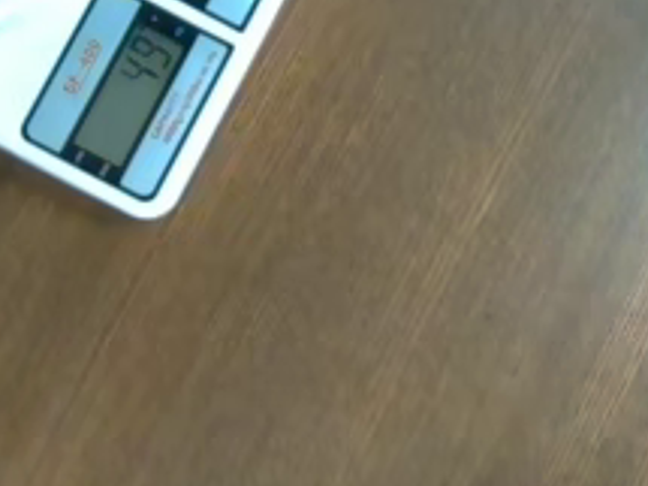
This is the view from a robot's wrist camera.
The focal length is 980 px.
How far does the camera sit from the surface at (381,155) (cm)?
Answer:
38 cm.
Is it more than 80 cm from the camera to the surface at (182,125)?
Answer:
No.
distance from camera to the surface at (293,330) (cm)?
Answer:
37 cm.
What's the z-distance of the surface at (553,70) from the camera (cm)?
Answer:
39 cm.
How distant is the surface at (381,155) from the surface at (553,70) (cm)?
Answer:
7 cm.
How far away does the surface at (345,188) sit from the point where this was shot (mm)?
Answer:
378 mm.
